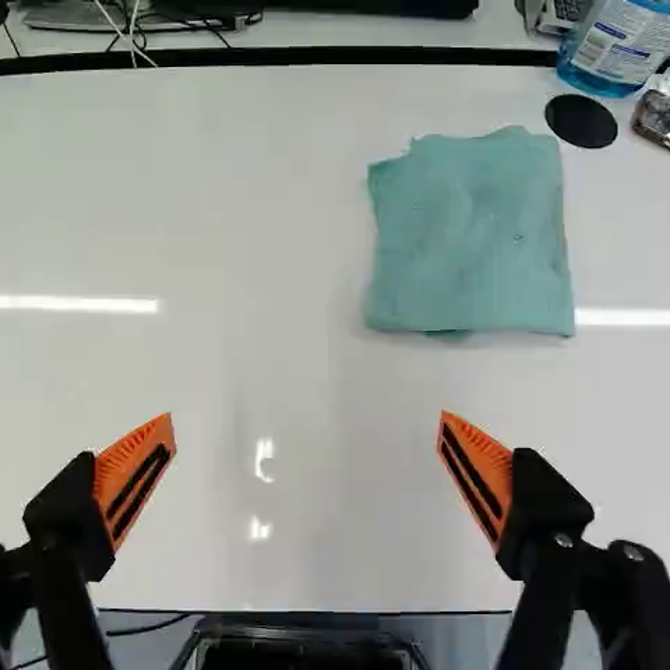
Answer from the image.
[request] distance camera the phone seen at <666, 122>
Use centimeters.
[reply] 38.5 cm
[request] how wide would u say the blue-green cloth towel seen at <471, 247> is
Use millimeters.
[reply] 184 mm
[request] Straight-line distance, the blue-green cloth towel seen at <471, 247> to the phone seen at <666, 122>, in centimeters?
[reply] 34.2 cm
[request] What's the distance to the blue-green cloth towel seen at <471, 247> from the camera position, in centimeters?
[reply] 31.6 cm
